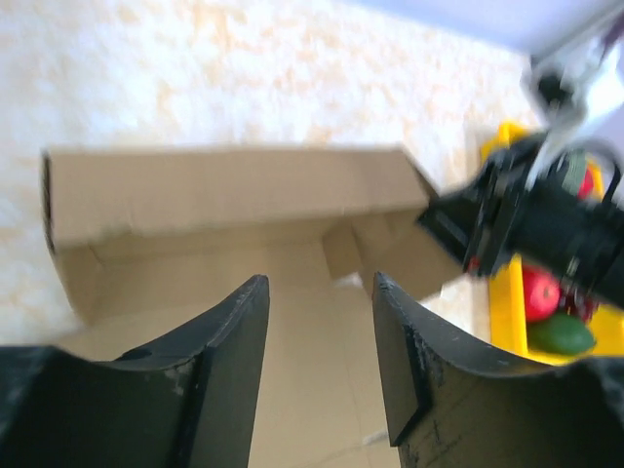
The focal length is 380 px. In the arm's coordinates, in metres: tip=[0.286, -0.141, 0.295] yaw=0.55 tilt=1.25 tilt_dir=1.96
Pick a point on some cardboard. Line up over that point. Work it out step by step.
Cardboard: at (157, 231)
Going straight down, the gripper lands at: (203, 337)
Error right in the picture ≈ -0.060 m
Error up in the picture ≈ 0.038 m
Picture right, in the arm's axes = (cos(yaw), sin(yaw)) = (cos(0.55), sin(0.55)) = (0.853, 0.523)
Picture up, in the arm's axes = (-sin(yaw), cos(yaw)) = (-0.523, 0.853)
Move = error right * picture right + error up * picture up = -0.060 * (0.853, 0.523) + 0.038 * (-0.523, 0.853) = (-0.071, 0.001) m
New position = tip + move = (0.286, -0.141) + (-0.071, 0.001) = (0.215, -0.140) m
Distance to move = sqrt((-0.071)^2 + 0.001^2) = 0.071 m
Lined up before the move (within 0.02 m)? 0.071 >= 0.02, so no
